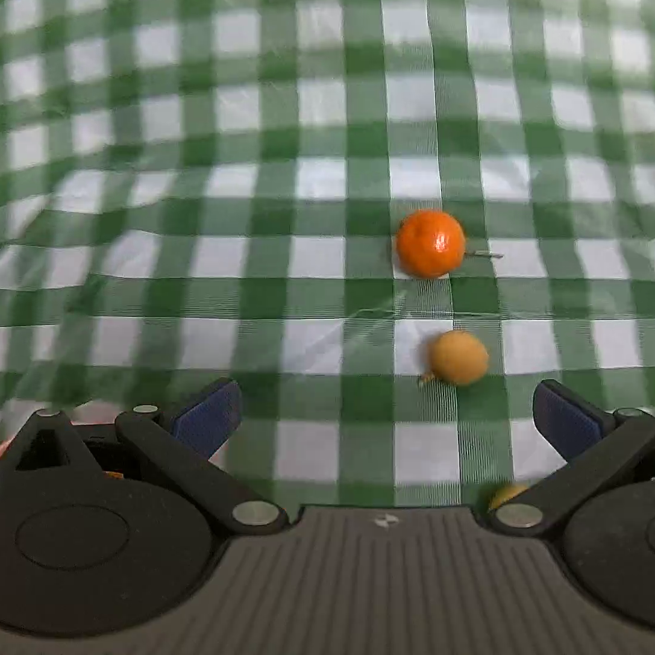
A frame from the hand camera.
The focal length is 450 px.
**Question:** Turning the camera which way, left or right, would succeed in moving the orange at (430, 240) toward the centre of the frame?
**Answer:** Right.

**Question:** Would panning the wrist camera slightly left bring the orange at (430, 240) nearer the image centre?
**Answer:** No.

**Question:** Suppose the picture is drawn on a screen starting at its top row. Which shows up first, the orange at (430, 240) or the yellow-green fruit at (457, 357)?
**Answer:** The orange.

